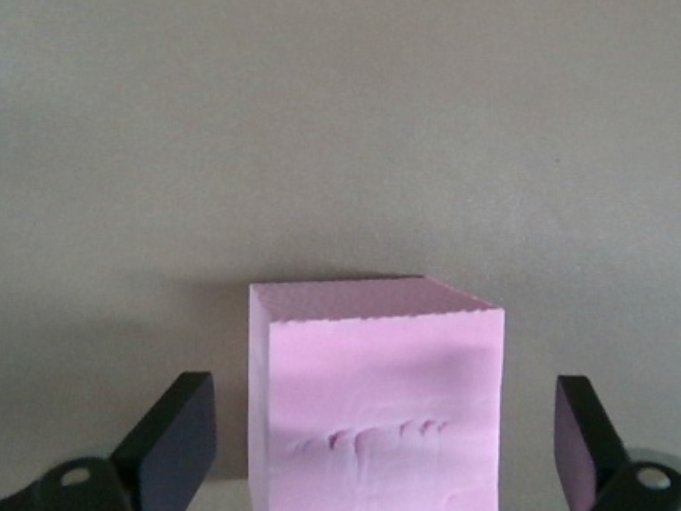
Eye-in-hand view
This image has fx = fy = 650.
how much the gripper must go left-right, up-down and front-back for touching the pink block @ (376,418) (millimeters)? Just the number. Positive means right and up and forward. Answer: [-1, +3, -5]
